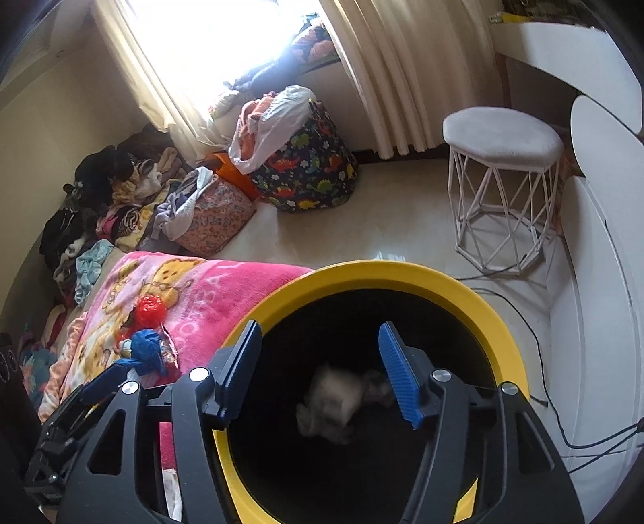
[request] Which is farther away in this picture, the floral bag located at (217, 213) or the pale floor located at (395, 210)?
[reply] floral bag
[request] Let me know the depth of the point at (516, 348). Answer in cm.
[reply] 12.6
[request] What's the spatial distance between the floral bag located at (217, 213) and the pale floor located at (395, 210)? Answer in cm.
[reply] 99.0
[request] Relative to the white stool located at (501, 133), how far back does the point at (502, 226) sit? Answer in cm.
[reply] 33.1
